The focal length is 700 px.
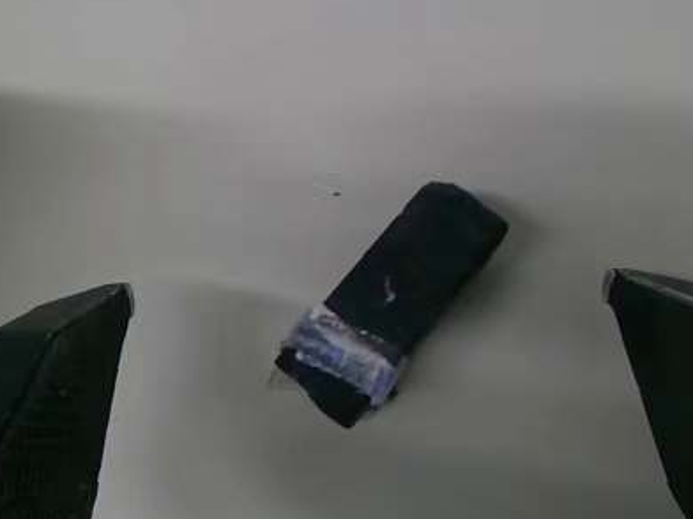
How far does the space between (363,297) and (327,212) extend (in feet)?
0.08

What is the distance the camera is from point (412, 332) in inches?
4.30

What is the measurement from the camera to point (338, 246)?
12.7cm

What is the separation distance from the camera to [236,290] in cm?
12.6

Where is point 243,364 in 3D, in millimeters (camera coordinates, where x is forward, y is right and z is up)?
(123, -19, -19)

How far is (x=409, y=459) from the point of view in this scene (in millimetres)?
119

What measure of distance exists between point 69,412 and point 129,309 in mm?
27

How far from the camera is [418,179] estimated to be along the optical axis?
0.420ft

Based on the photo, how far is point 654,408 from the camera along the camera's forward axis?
0.09m

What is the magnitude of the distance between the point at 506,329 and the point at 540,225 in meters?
0.02

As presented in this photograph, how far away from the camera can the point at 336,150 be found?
0.13m

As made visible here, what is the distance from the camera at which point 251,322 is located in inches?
4.91

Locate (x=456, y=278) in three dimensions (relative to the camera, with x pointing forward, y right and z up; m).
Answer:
(0.110, 0.017, -0.003)

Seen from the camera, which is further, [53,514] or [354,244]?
[354,244]

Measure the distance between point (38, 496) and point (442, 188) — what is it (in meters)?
0.07

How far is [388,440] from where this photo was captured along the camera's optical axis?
12.0cm

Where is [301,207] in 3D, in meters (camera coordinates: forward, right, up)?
(0.129, -0.009, 0.010)

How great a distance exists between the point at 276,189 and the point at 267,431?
0.145 ft

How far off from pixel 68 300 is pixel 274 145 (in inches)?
2.21
